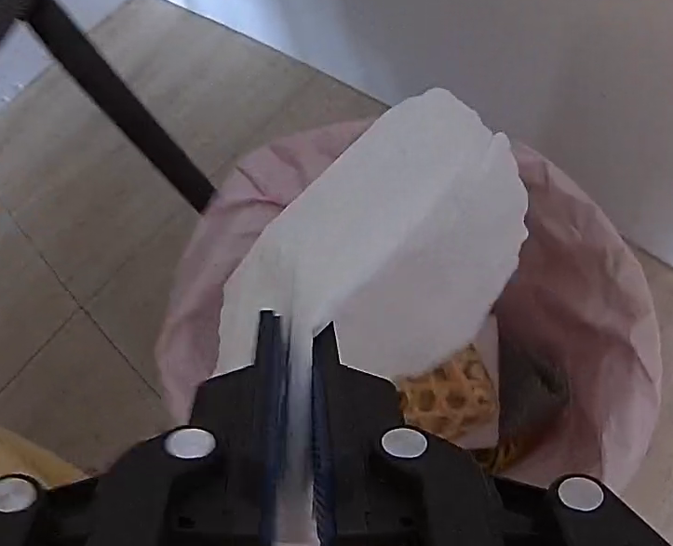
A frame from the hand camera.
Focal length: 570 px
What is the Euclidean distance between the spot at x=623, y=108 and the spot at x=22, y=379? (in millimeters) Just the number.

732

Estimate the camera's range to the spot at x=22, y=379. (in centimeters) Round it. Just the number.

64

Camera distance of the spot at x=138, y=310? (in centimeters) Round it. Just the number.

66

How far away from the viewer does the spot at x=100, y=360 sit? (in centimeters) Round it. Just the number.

64

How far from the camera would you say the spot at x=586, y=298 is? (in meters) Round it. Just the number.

0.33

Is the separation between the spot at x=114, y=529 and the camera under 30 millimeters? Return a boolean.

false

